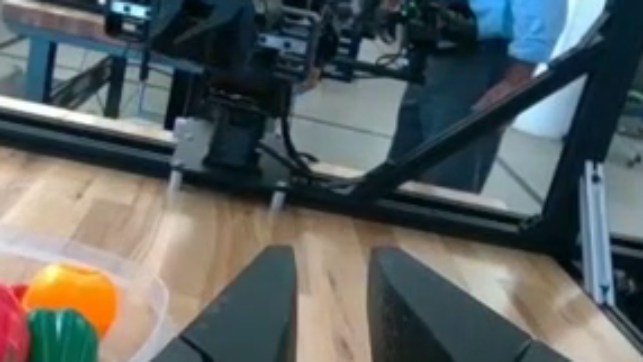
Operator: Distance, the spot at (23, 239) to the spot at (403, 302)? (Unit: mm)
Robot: 504 millimeters
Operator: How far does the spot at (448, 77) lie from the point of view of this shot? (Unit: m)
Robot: 1.851 meters
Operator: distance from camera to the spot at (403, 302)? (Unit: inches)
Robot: 3.4 inches
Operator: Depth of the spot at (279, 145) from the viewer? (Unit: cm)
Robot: 84.0 centimeters
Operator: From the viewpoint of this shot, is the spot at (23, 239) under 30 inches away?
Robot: Yes
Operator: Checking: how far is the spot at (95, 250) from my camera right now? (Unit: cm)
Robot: 51.9 centimeters
